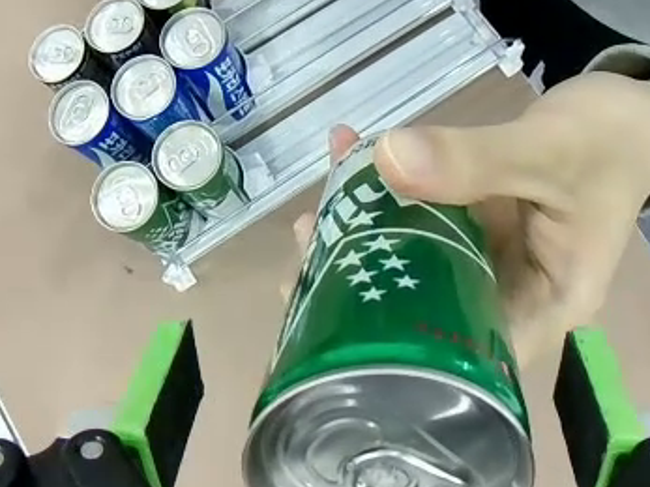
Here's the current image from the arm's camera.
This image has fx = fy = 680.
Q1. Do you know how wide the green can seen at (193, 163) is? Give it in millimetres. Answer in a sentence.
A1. Side to side, the width of the green can seen at (193, 163) is about 48 millimeters.

